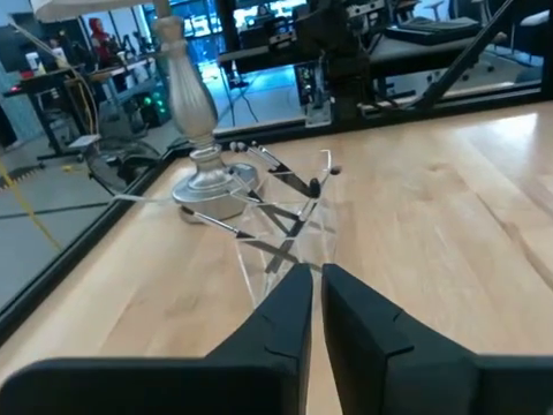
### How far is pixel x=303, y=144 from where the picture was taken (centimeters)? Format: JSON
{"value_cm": 71.5}

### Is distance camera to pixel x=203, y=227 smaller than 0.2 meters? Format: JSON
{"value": false}

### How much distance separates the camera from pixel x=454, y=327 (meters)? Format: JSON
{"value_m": 0.274}

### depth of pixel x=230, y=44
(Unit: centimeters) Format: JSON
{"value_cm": 117.3}

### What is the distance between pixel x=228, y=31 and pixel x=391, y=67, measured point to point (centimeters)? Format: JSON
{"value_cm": 50.3}

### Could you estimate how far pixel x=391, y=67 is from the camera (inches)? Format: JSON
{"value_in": 41.7}

